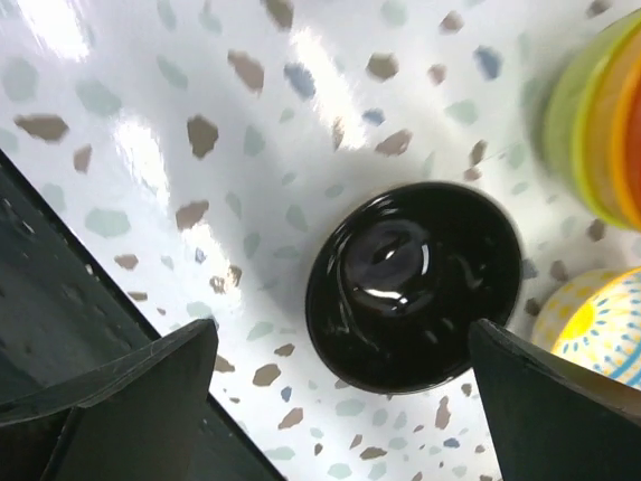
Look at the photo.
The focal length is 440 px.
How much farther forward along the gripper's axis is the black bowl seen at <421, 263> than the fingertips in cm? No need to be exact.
9 cm forward.
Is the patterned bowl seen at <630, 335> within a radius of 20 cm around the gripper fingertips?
No.
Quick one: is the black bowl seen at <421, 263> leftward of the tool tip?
No.
